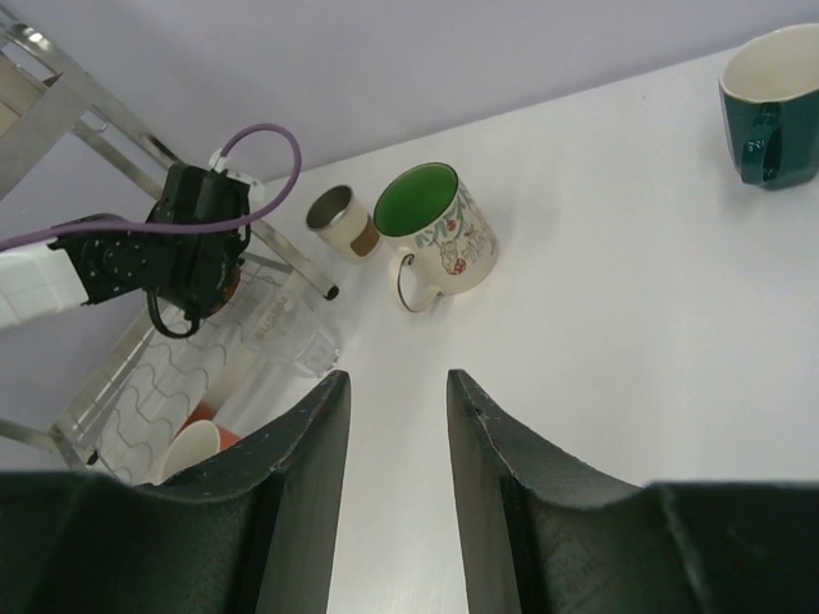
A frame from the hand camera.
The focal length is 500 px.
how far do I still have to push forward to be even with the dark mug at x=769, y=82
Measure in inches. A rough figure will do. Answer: 12 in.
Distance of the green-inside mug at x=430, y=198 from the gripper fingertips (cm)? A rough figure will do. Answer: 43 cm.
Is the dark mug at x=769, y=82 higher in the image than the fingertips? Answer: Yes.
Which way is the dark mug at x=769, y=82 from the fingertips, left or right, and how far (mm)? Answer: Right: 292 mm.
